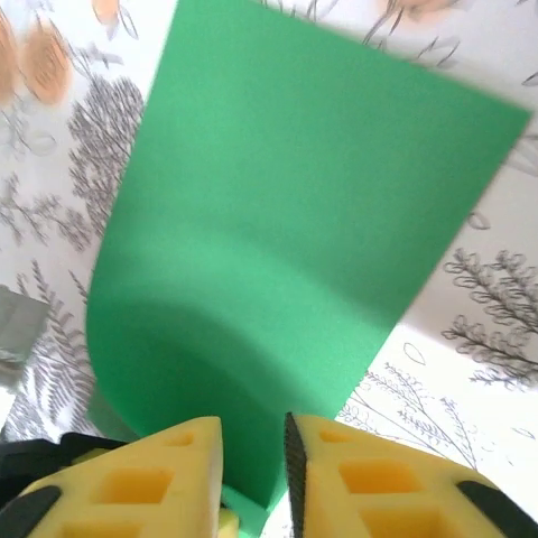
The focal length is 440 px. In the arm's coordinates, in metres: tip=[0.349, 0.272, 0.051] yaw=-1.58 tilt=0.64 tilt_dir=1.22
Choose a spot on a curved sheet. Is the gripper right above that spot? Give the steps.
Curved sheet: at (293, 258)
Where the gripper would land: (336, 363)
Gap right in the image ≈ -0.014 m
Gap up in the image ≈ 0.029 m
Image right, in the arm's axes = (cos(yaw), sin(yaw)) = (cos(-1.58), sin(-1.58)) = (-0.009, -1.000)
Image up, in the arm's axes = (-sin(yaw), cos(yaw)) = (1.000, -0.009)
Move = gap right · image right + gap up · image up = -0.014 · (-0.009, -1.000) + 0.029 · (1.000, -0.009) = (0.029, 0.014) m
New position = tip + move = (0.349, 0.272) + (0.029, 0.014) = (0.378, 0.286) m
Distance to move = √(0.029² + 0.014²) = 0.032 m
Lined up (within 0.02 m)? 0.032 ≥ 0.02, so no
